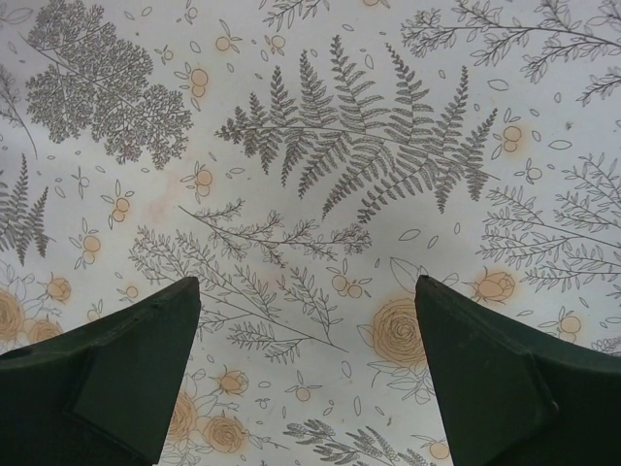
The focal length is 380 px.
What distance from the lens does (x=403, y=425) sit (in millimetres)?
232

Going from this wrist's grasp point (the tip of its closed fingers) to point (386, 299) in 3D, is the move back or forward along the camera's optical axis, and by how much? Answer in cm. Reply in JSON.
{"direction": "forward", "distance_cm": 7.5}

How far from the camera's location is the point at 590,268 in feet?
0.67

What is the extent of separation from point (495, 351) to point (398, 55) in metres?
0.17

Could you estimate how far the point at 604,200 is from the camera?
19.7 cm

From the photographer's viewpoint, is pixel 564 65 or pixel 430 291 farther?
pixel 564 65

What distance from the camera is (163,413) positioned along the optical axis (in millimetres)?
113

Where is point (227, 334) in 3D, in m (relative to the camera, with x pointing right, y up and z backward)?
(-0.054, -0.063, -0.246)

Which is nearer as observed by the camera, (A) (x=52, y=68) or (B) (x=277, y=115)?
(B) (x=277, y=115)

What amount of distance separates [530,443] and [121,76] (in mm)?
271

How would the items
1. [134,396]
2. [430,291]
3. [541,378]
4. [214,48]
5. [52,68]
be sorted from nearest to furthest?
[541,378], [134,396], [430,291], [214,48], [52,68]

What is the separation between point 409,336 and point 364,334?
27 mm

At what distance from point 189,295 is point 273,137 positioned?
0.12m

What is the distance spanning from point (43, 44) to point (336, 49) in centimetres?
19.2

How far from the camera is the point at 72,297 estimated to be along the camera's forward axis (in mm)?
265

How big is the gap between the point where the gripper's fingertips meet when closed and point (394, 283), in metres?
0.09

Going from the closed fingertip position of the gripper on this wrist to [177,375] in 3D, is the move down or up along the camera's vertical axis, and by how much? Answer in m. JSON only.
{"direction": "down", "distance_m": 0.026}

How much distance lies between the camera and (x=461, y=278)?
215 mm

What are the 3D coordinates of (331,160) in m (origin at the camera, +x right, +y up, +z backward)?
(0.012, 0.044, -0.220)

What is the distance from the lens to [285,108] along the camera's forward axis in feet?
0.73

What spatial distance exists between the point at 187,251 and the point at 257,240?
4.8 cm

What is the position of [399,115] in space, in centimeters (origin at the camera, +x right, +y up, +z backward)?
(4.9, 6.8, -21.1)

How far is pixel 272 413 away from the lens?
24.7 cm

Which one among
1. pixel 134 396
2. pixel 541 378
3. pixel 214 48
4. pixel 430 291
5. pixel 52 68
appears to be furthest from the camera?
pixel 52 68

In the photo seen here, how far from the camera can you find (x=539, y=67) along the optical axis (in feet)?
0.64

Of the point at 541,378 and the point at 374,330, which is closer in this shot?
the point at 541,378

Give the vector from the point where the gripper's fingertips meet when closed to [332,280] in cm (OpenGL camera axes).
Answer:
(1.4, -0.6, -8.0)
